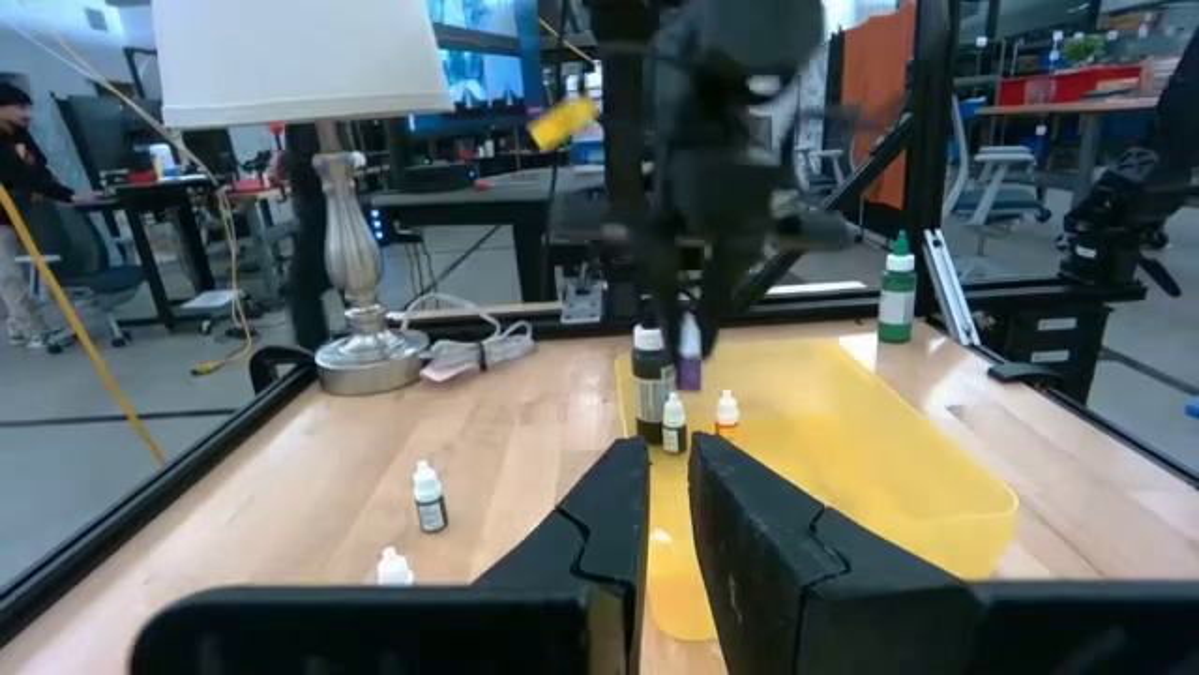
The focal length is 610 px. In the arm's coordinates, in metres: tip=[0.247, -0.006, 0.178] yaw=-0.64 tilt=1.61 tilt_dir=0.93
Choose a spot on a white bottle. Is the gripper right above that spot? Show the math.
White bottle: pixel (426, 484)
Spot straight below the gripper: below the image
Gap right in the image ~ -0.141 m
Gap up in the image ~ 0.254 m
Image right, in the arm's axes = (cos(yaw), sin(yaw)) = (cos(-0.64), sin(-0.64)) = (0.802, -0.597)
Image up, in the arm's axes = (-sin(yaw), cos(yaw)) = (0.597, 0.802)
Move = gap right * image right + gap up * image up = -0.141 * (0.802, -0.597) + 0.254 * (0.597, 0.802) = (0.039, 0.288) m
New position = tip + move = (0.247, -0.006) + (0.039, 0.288) = (0.286, 0.282) m
Length of the move = sqrt(0.039**2 + 0.288**2) = 0.291 m
Lined up (within 0.02 m)? 0.291 >= 0.02, so no
